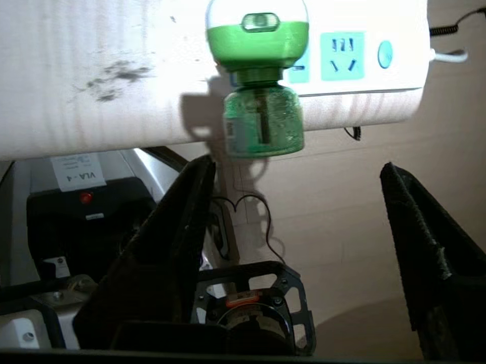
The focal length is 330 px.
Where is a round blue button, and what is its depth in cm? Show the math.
Position in the image: (385, 51)
Edge pixels: (385, 40), (385, 68)
Size in the image = 68 − 40 = 28 px
Actual size ≈ 2.1 cm
Depth = focal length × actual size / size in the image = 330 × 2.1 / 28 = 24.8 cm
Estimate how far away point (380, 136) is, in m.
1.088
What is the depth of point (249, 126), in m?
0.164
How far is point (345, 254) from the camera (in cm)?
120.4
